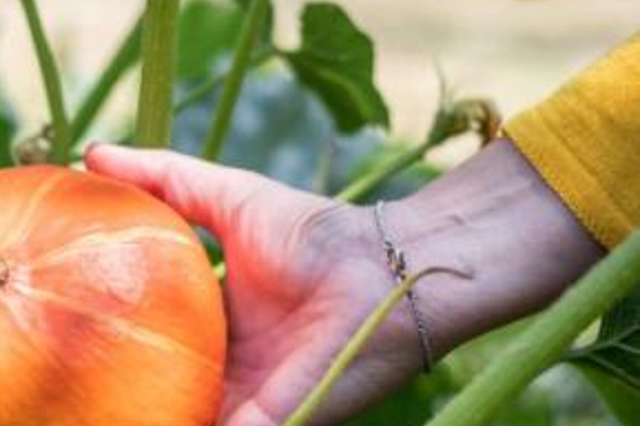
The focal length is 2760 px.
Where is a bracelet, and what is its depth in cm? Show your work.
Pixel: (399, 278)
Opposite edges: (375, 205), (430, 371)
Span in pixels = sqrt((430 - 375)^2 + (371 - 205)^2) = 175 px
True span ≈ 6.8 cm
Distance = focal length * true span / span in pixels = 2760 * 6.8 / 175 = 107.2 cm
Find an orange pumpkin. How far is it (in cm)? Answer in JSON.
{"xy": [27, 353], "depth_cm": 102.5}
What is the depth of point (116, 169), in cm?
112.5
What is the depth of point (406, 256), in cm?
107.5
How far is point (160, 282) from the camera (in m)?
1.04
